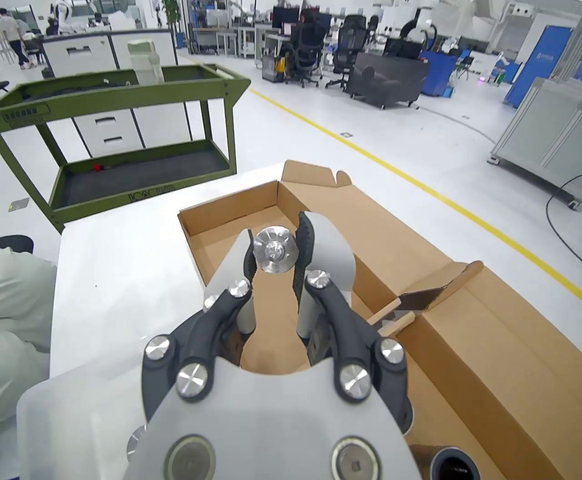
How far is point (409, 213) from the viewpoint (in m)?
1.447

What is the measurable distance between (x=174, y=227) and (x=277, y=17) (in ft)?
15.441

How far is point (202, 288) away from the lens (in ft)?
1.204

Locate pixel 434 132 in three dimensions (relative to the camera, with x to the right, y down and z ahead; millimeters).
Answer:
(1940, -1266, 2649)

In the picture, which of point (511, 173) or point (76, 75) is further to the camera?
point (511, 173)

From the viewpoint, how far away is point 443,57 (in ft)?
11.430

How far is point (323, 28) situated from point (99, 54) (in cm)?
353.7

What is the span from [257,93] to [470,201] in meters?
3.161

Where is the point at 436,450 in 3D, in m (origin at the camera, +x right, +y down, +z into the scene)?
(0.144, 0.202, 0.180)

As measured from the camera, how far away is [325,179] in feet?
1.810

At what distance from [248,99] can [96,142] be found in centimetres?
220.2

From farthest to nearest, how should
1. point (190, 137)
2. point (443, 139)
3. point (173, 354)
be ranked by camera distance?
1. point (443, 139)
2. point (190, 137)
3. point (173, 354)

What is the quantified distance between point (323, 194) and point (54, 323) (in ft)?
1.723

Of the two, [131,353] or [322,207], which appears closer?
[131,353]

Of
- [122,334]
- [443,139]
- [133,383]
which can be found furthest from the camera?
[443,139]

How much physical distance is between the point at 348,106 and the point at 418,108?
126.5 cm

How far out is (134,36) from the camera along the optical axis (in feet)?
3.897

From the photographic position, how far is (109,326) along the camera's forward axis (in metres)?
0.318

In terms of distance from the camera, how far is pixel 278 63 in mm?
3697

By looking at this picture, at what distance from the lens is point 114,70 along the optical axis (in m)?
0.756

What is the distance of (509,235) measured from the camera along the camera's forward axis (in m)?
1.364

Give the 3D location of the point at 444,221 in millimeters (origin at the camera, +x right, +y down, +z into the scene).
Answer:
(1099, -73, 1419)

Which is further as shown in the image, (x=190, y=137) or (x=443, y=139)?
(x=443, y=139)
